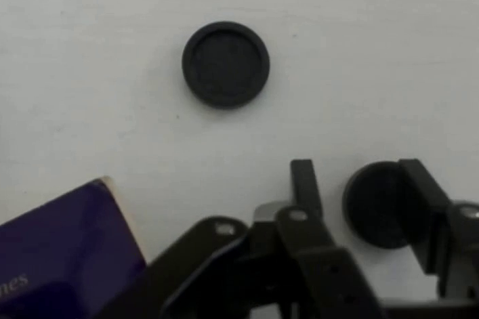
If this photo is mirrored horizontally, which side of the dark blue book will the black disc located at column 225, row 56 be on, left or right?
Answer:
left
If this photo were mirrored left-to-right, would the dark blue book then appear to the right of the black disc?
Answer:
yes
After applying np.flipud to the image, which would appear lower, the black disc or the dark blue book?
Answer:
the black disc
